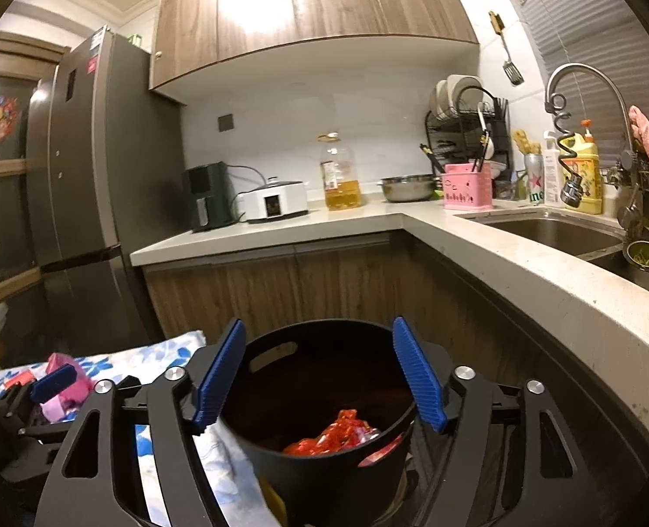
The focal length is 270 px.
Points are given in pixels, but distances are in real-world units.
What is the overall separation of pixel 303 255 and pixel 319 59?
0.924m

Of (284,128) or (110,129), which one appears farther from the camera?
(284,128)

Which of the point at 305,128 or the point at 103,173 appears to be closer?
the point at 103,173

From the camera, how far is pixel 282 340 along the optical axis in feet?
1.174

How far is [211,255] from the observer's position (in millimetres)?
811

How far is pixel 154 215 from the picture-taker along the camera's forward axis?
97.1 centimetres

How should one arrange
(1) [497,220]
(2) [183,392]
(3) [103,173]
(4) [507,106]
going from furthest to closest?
(4) [507,106]
(3) [103,173]
(1) [497,220]
(2) [183,392]

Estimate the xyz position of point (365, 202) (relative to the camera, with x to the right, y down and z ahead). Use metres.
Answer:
(0.191, -0.285, 1.219)

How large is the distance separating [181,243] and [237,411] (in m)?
0.708

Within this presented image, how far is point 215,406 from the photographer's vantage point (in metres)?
0.076

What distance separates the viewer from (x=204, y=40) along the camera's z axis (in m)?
0.752

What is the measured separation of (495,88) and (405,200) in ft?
2.237

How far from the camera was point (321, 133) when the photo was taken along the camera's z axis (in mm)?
1200

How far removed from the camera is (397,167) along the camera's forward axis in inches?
48.67

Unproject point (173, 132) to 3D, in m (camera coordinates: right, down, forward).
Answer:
(-0.784, -0.679, 1.096)

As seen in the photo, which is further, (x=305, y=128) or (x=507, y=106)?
(x=305, y=128)

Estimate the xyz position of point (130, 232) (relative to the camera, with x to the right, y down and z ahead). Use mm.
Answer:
(-740, -113, 810)

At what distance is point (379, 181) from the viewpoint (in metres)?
1.255

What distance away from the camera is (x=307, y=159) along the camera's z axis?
1233mm

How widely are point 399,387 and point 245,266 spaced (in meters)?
0.637

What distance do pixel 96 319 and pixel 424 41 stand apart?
5.895 ft

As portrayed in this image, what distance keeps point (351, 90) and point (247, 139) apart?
0.589 m

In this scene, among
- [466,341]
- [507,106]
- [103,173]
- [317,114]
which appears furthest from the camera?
[317,114]
